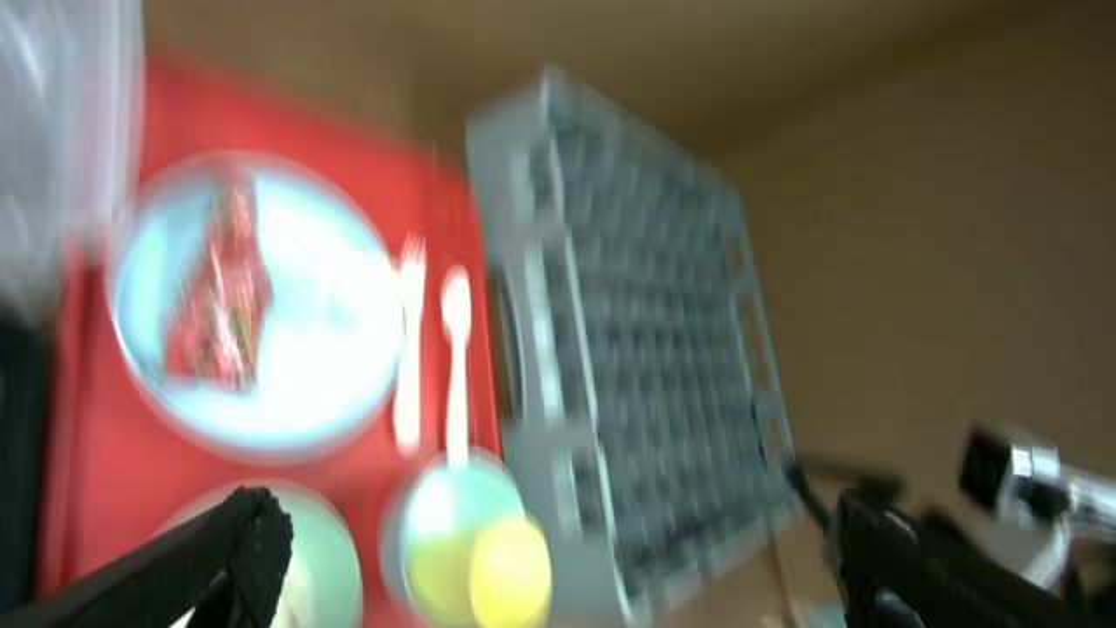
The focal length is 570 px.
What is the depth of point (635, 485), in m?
0.594
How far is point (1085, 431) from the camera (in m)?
0.701
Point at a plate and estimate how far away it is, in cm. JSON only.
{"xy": [332, 342], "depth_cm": 40.0}
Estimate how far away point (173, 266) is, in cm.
32.7
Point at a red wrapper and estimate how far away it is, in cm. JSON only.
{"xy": [215, 328], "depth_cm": 33.4}
